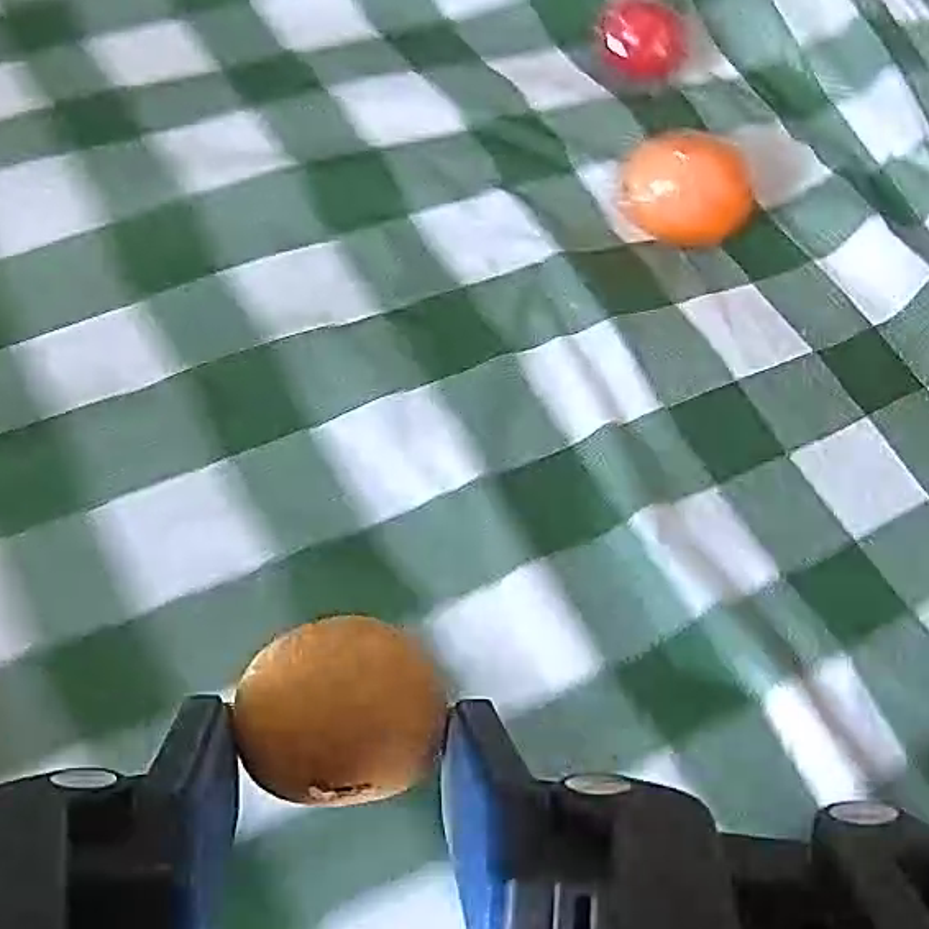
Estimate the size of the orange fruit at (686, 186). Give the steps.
Physical span ~ 3.6 cm
Endpoints: (686, 132), (686, 247)
Apparent span = 247 - 132 = 115 px
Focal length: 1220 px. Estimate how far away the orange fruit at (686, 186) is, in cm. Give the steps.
Distance from the camera = focal length * physical span / apparent span = 1220 * 3.6 / 115 = 38.2 cm
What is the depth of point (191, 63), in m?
0.391
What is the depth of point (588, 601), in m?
0.291
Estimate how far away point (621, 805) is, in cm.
9.9
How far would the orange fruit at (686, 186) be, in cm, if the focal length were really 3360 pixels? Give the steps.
Distance from the camera = focal length * physical span / apparent span = 3360 * 3.6 / 115 = 105.2 cm
